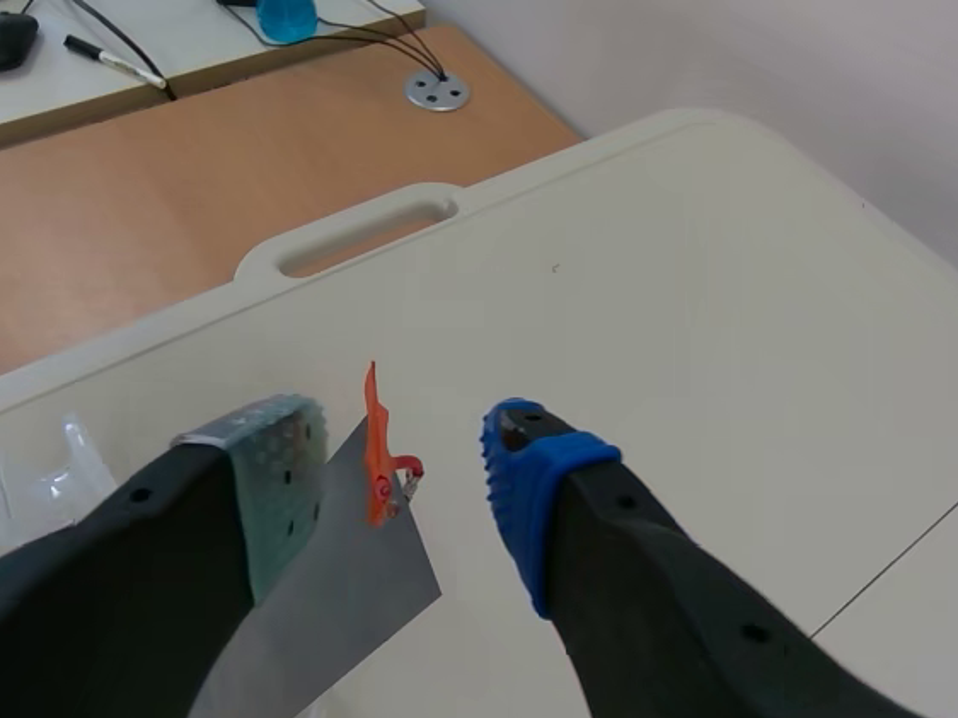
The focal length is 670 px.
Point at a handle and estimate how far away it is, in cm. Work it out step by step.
Location: (432, 200)
Endpoints: (238, 268), (461, 190)
Size in pixels = √((461 − 238)² + (268 − 190)²) = 236 px
Real size ≈ 12.5 cm
Depth = focal length × real size ÷ size in pixels = 670 × 12.5 ÷ 236 = 35.5 cm
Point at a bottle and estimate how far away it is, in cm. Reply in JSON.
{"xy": [292, 26], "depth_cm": 76.7}
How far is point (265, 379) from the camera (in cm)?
28.8
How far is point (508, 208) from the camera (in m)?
0.356
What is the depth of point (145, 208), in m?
0.626
